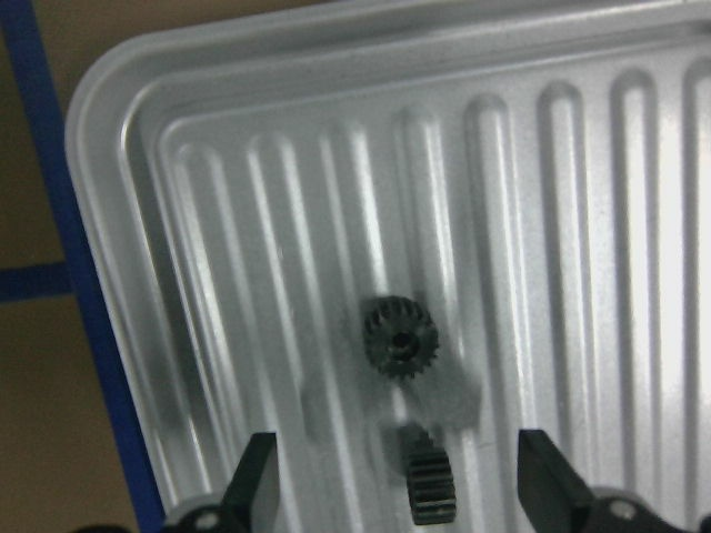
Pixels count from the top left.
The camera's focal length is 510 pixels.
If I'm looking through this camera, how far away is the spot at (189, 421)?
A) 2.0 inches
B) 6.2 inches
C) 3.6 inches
B
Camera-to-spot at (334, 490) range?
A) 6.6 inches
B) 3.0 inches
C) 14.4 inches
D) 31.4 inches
A
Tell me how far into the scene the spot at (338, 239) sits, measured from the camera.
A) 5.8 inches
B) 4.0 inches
A
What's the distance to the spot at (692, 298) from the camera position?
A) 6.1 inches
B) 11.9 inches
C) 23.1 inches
A
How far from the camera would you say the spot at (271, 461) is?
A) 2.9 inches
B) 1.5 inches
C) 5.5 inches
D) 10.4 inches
C
